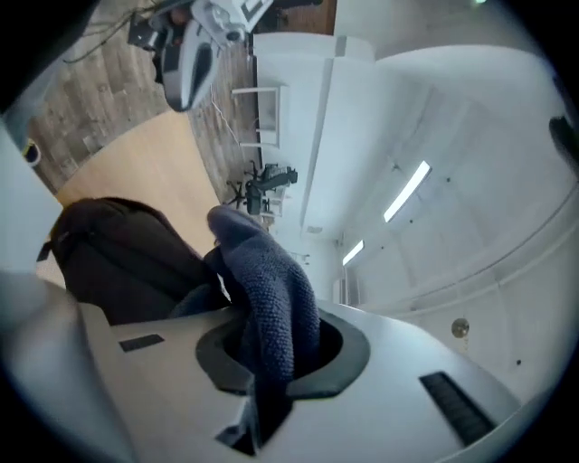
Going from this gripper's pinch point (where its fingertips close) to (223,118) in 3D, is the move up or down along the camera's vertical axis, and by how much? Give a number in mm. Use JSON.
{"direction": "up", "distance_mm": 1648}

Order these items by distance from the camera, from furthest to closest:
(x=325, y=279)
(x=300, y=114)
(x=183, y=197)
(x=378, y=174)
(x=325, y=279) > (x=378, y=174) > (x=300, y=114) > (x=183, y=197)

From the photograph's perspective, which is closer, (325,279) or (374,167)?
(374,167)

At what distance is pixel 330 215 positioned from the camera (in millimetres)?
4534

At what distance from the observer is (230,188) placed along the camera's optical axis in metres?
2.410

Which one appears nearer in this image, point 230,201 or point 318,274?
point 230,201

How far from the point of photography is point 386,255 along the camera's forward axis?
2827 millimetres

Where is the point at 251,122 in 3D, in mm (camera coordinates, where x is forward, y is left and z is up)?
(2461, 754, 2300)

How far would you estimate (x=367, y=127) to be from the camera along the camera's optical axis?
223.5 cm

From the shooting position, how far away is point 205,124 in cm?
128.1

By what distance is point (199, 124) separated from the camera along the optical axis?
1.184 meters

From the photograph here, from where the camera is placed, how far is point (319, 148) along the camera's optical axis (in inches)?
113.82

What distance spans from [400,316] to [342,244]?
3.448 metres

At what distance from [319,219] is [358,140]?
9.245 ft

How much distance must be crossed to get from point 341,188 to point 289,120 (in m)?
2.208

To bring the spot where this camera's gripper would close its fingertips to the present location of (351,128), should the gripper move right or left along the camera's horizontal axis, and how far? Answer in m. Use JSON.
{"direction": "right", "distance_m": 1.364}

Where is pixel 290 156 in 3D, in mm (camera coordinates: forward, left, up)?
(3224, -95, 1834)

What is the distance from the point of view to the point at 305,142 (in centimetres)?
285.5

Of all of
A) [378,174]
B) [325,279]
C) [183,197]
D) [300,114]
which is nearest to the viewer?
[183,197]

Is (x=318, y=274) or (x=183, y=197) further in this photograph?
(x=318, y=274)

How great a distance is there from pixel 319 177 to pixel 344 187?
2.461 ft

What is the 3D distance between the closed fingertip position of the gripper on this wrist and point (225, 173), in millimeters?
2478

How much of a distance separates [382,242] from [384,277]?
84.9 centimetres

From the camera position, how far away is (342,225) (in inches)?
189.38

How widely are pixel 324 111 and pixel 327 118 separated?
167 millimetres

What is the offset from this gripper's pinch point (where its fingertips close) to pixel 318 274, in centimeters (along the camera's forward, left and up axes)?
(482.1, -119.7, -163.7)

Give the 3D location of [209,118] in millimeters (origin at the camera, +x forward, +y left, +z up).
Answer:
(1288, 965, 1388)
